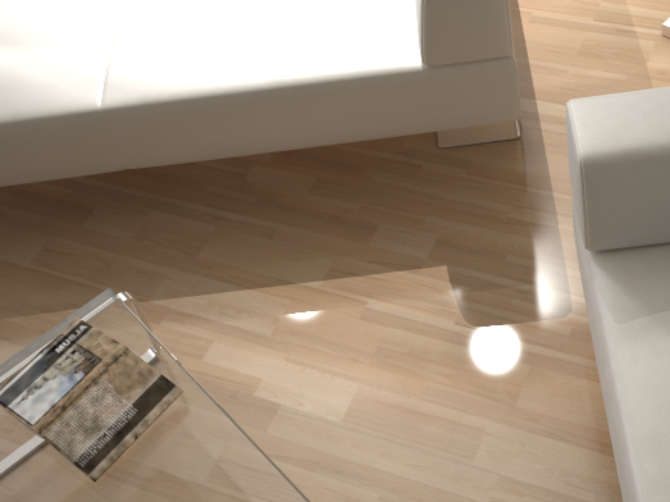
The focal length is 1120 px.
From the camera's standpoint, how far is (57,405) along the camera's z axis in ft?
6.59

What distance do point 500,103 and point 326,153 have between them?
528mm

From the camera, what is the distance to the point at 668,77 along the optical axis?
8.77 feet

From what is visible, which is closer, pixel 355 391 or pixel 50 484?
pixel 50 484

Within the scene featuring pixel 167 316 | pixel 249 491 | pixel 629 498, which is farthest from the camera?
pixel 167 316

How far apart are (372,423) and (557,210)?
0.64 metres

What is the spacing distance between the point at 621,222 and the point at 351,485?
2.35 feet

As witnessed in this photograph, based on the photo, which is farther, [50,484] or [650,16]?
[650,16]

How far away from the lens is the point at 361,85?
2.32m

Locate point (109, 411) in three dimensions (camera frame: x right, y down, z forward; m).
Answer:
(-0.38, 0.27, 1.99)

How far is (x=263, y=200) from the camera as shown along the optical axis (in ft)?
8.73

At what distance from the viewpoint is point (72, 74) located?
2460 mm

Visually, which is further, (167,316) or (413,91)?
(167,316)

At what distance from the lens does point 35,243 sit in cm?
271

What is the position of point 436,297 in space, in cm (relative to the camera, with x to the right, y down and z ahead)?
(21, 10, 238)

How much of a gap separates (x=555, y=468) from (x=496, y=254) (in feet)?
1.69

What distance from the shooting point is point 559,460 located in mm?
2095

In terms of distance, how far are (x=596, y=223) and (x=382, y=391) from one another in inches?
24.5

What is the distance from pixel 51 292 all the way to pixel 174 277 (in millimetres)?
283

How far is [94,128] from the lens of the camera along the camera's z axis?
2.42 meters

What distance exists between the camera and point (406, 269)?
2.45m

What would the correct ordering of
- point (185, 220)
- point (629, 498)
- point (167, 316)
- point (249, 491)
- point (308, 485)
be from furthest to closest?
point (185, 220), point (167, 316), point (308, 485), point (249, 491), point (629, 498)

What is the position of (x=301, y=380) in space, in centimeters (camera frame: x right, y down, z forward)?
(-6, 26, 231)
